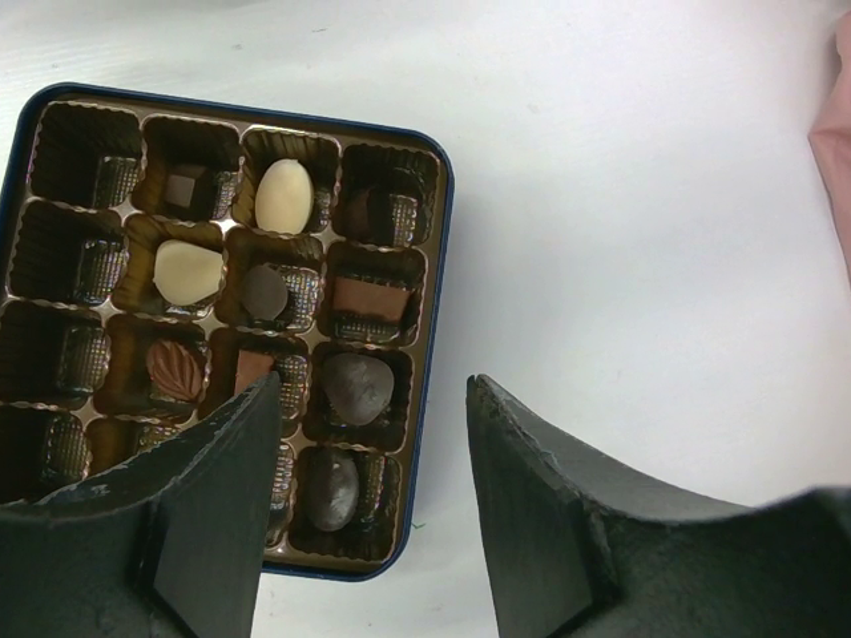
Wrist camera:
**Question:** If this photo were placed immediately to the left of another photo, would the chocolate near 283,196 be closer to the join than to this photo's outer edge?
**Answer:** No

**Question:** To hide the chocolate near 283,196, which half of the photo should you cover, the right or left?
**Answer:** Left

